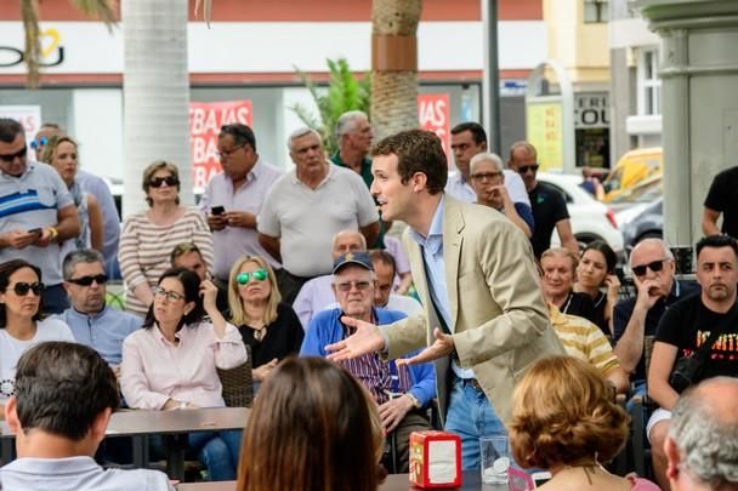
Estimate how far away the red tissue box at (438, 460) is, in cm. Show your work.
Edge pixels: (435, 430), (435, 489)
Physical size ~ 22.0 cm
Size in the image = 489 - 430 = 59 px
Focal length ~ 2420 px
Distance from the camera = focal length * physical size / size in the image = 2420 * 22.0 / 59 = 902.4 cm
